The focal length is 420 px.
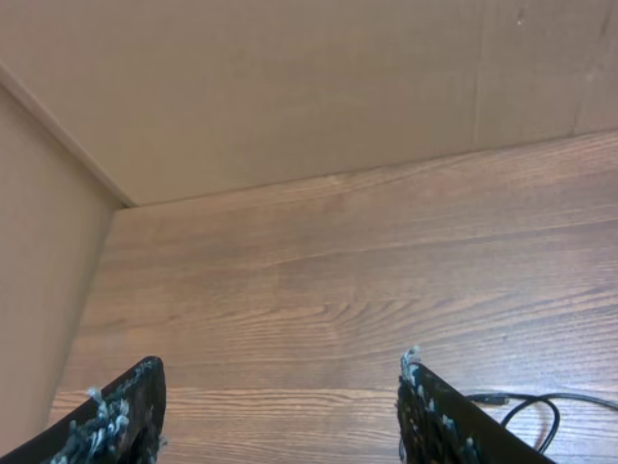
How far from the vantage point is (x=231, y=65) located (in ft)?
1.948

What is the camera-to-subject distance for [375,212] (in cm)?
70.9

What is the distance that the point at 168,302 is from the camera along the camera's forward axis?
0.728m

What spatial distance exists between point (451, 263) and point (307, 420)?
11.89 inches

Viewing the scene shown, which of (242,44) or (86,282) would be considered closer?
(242,44)

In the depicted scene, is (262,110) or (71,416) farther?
(262,110)

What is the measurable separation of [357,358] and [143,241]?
49.1 cm

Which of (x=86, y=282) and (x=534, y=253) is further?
(x=86, y=282)

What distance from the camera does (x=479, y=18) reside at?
529 millimetres

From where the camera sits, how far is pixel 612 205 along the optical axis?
0.604 meters

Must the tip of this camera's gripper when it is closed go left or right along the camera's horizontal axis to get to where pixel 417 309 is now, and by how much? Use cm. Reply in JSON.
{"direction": "right", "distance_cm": 15.9}

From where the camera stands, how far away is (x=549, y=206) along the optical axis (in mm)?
628

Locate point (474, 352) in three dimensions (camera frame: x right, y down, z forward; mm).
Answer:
(213, 156, 550)

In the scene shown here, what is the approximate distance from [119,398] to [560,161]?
0.740 metres

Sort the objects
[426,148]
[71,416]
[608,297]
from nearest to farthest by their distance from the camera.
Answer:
[71,416]
[608,297]
[426,148]

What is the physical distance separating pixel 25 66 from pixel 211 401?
22.73 inches

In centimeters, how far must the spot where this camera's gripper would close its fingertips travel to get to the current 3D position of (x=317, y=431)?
50.9

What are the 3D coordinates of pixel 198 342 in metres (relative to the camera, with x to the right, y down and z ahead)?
(-0.179, 0.179, 0.669)

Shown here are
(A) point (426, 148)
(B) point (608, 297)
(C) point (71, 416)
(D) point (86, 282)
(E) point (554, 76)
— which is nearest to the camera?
(C) point (71, 416)

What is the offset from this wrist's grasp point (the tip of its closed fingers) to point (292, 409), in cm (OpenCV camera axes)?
(-1.7, 20.9, 47.8)

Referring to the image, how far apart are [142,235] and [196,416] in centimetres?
39.2

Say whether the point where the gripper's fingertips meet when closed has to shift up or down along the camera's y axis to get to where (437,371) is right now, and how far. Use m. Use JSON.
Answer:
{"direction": "down", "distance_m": 0.147}

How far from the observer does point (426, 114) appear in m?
0.657

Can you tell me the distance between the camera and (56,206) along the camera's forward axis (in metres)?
0.765

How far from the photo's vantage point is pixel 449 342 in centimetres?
56.4

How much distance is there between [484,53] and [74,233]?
773 millimetres

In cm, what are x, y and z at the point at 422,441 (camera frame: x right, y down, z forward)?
(2.2, 4.1, 8.3)
